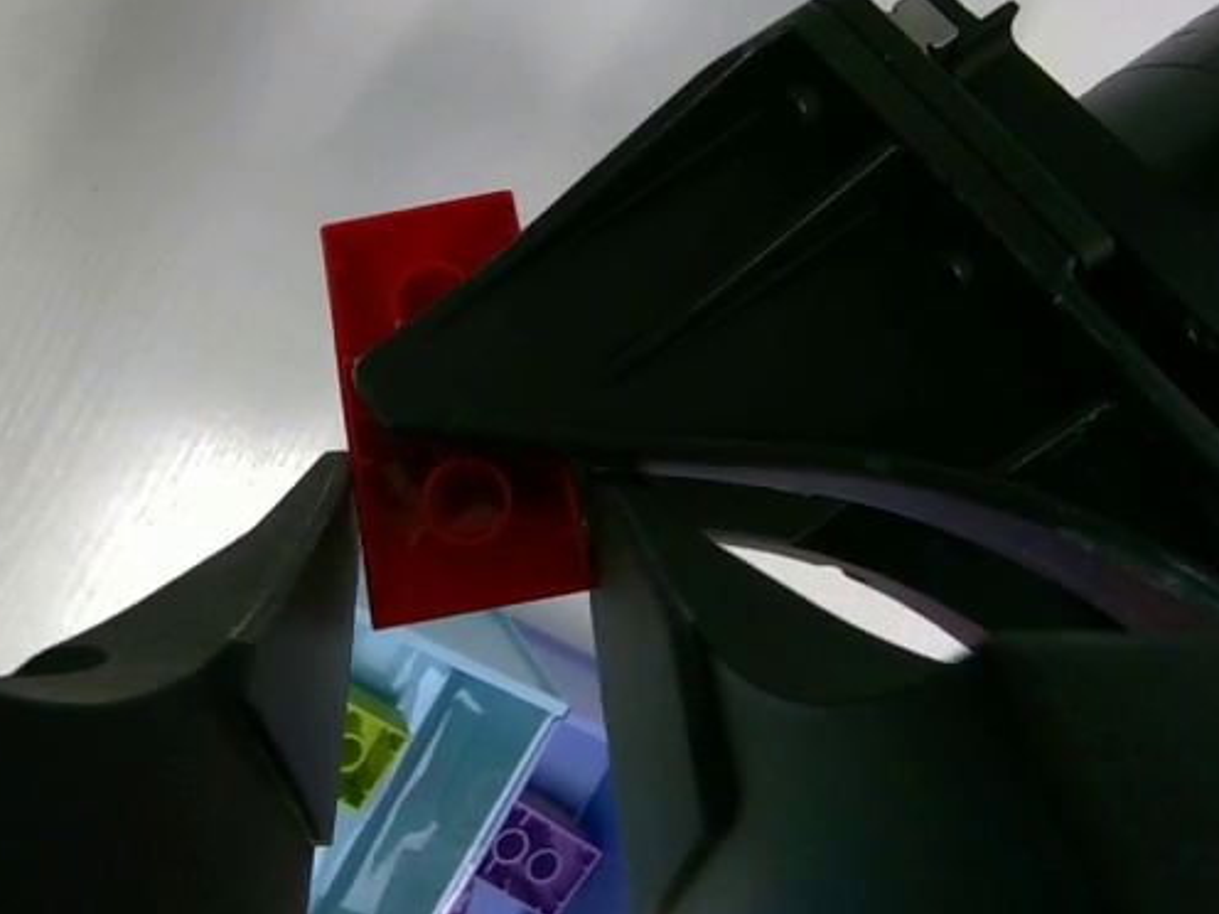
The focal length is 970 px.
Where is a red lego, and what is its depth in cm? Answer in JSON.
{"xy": [468, 531], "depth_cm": 13.5}
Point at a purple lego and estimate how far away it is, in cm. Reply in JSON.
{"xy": [539, 858], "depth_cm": 34.6}
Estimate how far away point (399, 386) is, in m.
0.138
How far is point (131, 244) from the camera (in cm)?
30.8
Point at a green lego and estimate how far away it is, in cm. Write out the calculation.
Location: (377, 728)
Edges: (368, 798), (380, 698)
Span in the image = √((380 - 368)² + (798 - 698)²) = 101 px
Real span ≈ 3.3 cm
Depth = focal length · real span / span in the image = 970 · 3.3 / 101 = 31.7 cm
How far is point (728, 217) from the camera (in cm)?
13.4
